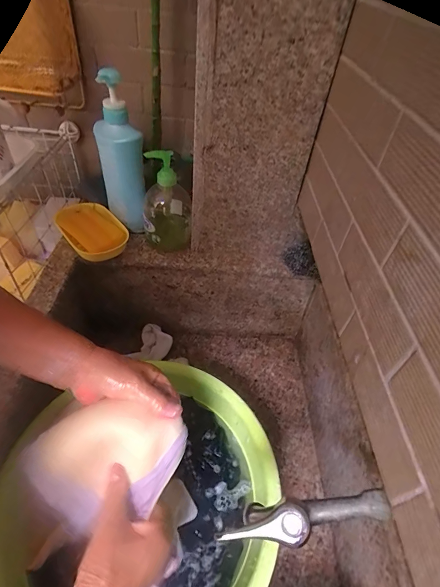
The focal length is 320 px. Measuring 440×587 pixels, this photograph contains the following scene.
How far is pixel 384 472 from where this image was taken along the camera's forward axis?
24.8 cm

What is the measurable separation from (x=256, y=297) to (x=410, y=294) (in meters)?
0.424

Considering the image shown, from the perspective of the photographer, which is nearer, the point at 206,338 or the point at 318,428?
the point at 318,428

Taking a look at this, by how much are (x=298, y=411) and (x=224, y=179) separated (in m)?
0.456

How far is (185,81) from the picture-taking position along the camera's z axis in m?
0.561

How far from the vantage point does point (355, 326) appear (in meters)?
0.308

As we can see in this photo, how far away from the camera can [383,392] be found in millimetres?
256

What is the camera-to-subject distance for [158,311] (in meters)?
0.672

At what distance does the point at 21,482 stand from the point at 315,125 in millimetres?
608

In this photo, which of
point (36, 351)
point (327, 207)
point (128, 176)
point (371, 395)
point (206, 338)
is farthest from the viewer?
point (206, 338)

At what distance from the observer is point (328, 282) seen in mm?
378

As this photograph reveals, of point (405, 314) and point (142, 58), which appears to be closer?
point (405, 314)

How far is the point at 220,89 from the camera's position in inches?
15.74

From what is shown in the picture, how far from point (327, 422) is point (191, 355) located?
30.3 centimetres

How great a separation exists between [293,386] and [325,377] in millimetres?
127

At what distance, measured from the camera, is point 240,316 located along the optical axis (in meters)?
0.692

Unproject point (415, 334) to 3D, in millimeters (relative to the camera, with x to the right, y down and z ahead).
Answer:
(134, 28, 223)

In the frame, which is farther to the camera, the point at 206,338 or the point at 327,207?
the point at 206,338

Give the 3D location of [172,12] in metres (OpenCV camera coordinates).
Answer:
(-0.074, -0.439, 0.503)

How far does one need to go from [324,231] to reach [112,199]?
37.5 cm

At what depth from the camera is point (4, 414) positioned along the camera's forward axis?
1.193ft

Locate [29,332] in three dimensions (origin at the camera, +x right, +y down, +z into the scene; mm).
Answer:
(-194, 40, 329)

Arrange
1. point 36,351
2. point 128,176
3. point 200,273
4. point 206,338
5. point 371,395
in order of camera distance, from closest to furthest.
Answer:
point 371,395
point 36,351
point 128,176
point 200,273
point 206,338
